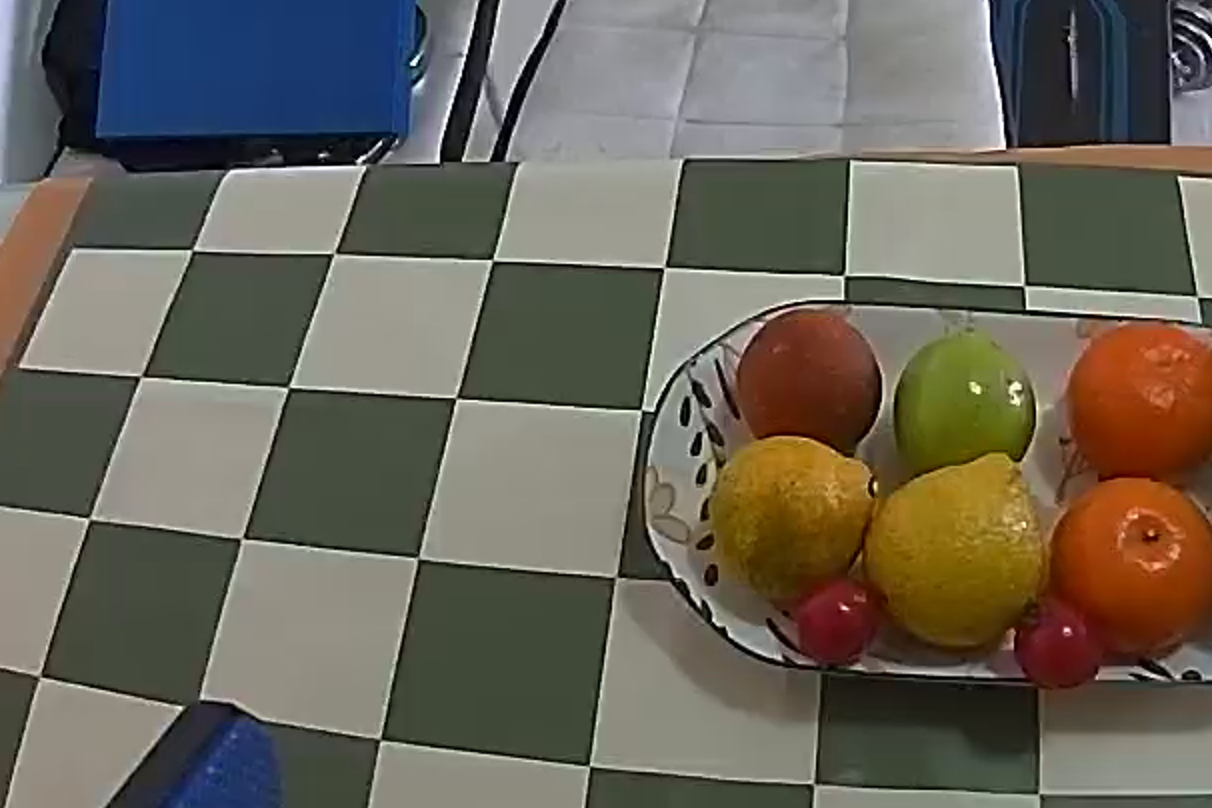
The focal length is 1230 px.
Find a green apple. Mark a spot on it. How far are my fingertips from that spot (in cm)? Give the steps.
Where the fingertips would meet: at (775, 668), depth ≈ 13.1 cm
Green apple: at (961, 389), depth ≈ 44.4 cm
Ahead = object depth - fingertip depth = 44.4 - 13.1 = 31.3 cm
Right of the fingertips ≈ 6.7 cm
Down from the fingertips ≈ -2.0 cm
Distance = √(ahead² + right² + down²) = √(31.3² + 6.7² + (-2.0)²) = 32.1 cm
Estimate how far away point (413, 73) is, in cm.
101.0
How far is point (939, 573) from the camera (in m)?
0.395
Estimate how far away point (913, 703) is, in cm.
43.1
